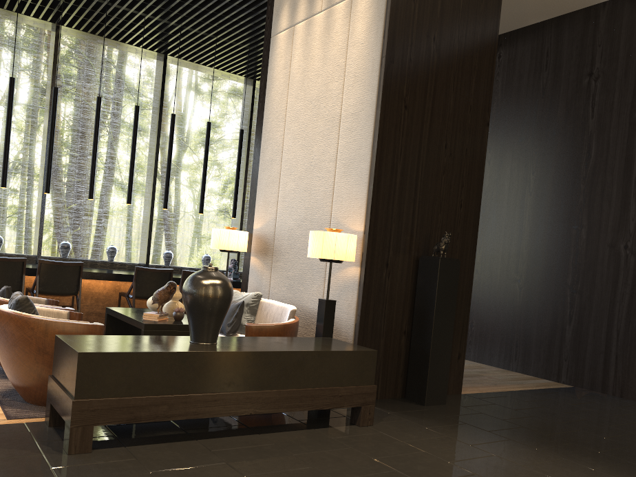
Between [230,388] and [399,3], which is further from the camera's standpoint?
[399,3]

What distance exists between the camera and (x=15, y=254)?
27.3 feet

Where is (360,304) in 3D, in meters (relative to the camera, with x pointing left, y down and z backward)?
(-0.34, 0.53, -4.82)

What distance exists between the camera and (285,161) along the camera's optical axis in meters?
6.07

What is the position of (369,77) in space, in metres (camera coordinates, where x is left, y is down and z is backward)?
(-0.42, -1.31, -5.06)

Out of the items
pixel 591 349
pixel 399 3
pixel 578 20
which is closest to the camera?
pixel 399 3

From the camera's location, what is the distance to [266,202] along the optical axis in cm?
632

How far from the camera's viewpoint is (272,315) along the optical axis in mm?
5403

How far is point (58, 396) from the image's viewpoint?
3.26 m

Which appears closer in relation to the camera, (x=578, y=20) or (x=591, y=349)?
(x=591, y=349)

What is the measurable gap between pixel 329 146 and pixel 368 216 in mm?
924

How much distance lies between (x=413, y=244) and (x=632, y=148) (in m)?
2.86

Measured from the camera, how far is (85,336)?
11.7ft

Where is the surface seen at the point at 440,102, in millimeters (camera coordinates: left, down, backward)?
(-1032, -1141, -5212)

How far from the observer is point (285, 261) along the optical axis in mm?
5879

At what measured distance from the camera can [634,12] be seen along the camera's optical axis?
21.0 feet

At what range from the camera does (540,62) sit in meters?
7.33

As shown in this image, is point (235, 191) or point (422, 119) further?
point (235, 191)

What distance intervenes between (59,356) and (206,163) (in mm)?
5373

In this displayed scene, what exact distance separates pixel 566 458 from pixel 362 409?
1320mm

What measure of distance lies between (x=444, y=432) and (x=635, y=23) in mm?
4878

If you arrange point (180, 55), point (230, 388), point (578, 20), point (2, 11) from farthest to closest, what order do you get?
point (180, 55)
point (2, 11)
point (578, 20)
point (230, 388)

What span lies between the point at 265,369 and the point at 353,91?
8.70ft
